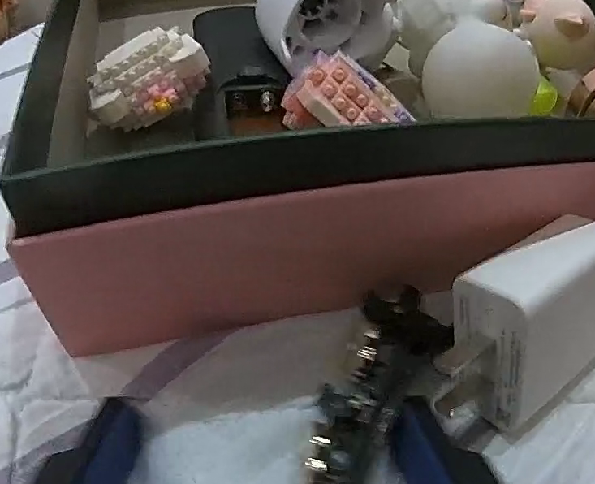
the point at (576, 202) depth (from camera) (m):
0.13
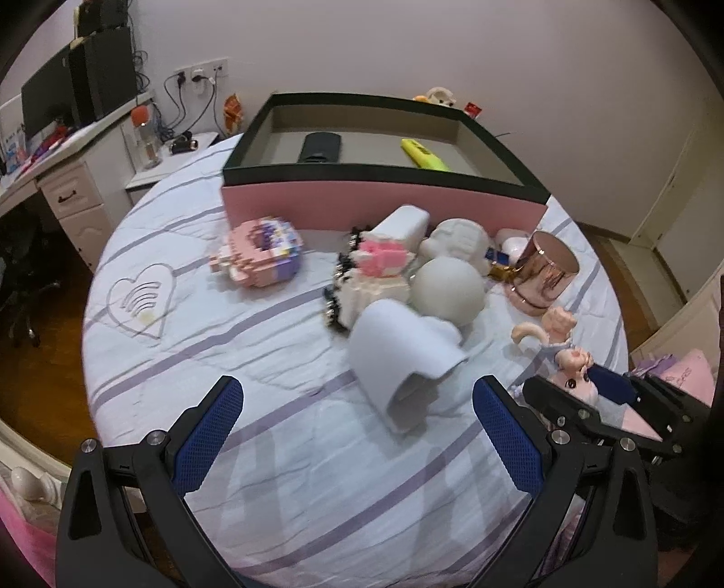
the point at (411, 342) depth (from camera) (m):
0.12
